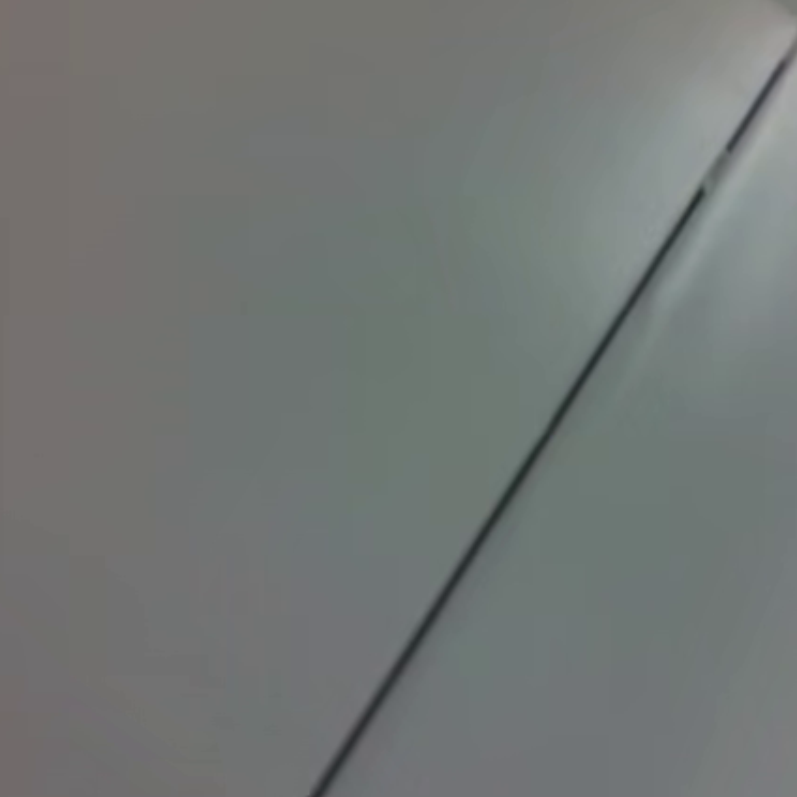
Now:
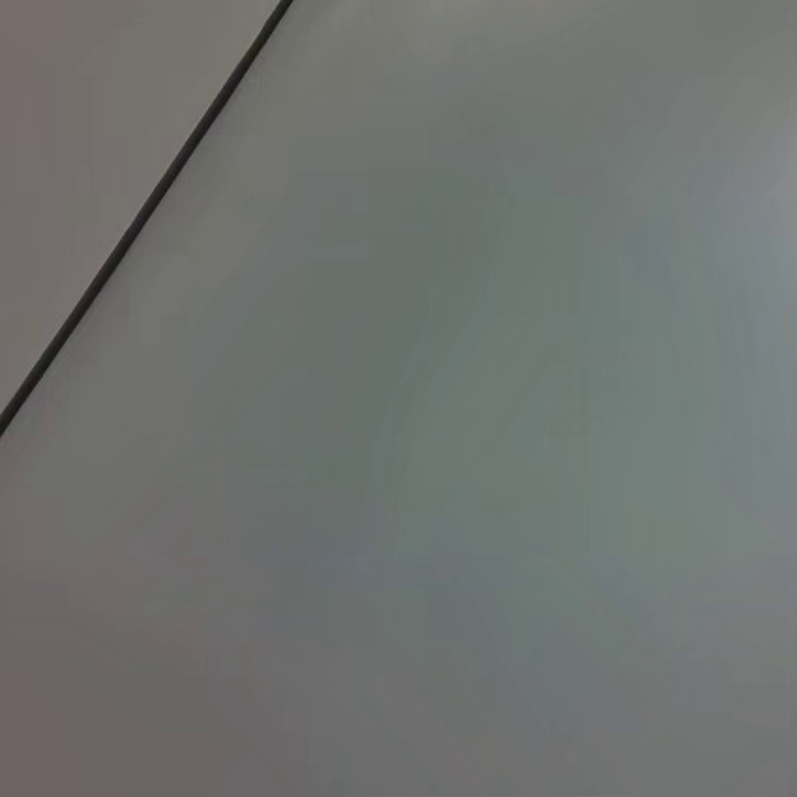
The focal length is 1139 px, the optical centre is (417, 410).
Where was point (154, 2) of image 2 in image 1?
[457, 405]
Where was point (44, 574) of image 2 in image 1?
out of view
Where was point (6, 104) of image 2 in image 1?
[336, 499]
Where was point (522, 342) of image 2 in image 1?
out of view
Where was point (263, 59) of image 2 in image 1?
[549, 445]
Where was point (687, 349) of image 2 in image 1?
out of view
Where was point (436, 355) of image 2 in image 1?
[724, 722]
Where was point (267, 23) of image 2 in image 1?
[551, 414]
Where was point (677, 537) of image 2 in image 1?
out of view
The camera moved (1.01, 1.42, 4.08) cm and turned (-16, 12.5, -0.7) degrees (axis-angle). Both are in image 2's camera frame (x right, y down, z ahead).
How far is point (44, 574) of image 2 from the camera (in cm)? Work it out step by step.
In image 1: out of view, so can't triangulate
Estimated depth ≈ 36.6 cm
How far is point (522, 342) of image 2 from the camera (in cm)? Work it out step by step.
In image 1: out of view, so can't triangulate
Estimated depth ≈ 49.0 cm
